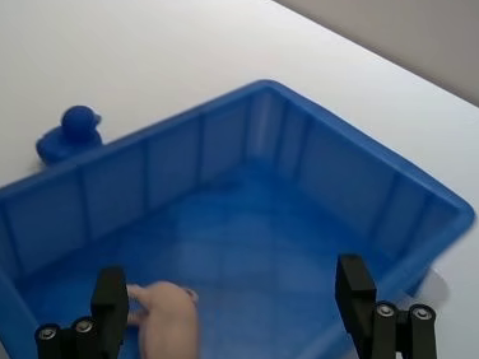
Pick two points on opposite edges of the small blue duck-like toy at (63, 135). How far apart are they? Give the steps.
Real size: about 5.3 cm
Opposite edges: (35, 147), (100, 120)
Size in pixels = sqrt((100 - 35)^2 + (147 - 120)^2) = 70 px
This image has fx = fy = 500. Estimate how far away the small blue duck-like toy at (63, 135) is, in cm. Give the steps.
Distance from the camera = focal length * real size / size in pixels = 500 * 5.3 / 70 = 37.9 cm
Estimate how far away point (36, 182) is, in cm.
27.9
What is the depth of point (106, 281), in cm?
16.2
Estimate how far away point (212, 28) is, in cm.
59.6
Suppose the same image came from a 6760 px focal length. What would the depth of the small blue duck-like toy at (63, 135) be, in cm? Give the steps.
Distance from the camera = focal length * real size / size in pixels = 6760 * 5.3 / 70 = 511.8 cm
